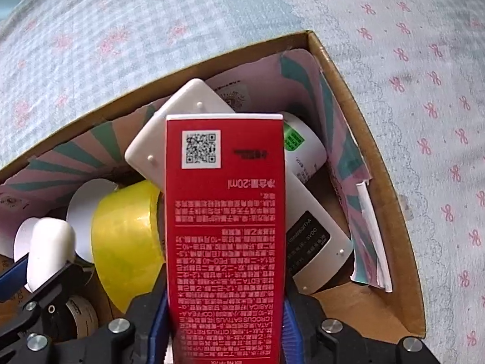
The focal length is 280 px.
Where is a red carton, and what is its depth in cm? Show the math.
Pixel: (225, 162)
Edges: (166, 250), (284, 249)
Size in the image = √((284 − 166)² + (250 − 249)²) = 118 px
Actual size ≈ 4.0 cm
Distance = focal length × actual size / size in the image = 280 × 4.0 / 118 = 9.5 cm
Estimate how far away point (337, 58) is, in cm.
21.7
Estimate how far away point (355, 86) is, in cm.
21.2
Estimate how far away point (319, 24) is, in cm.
22.3
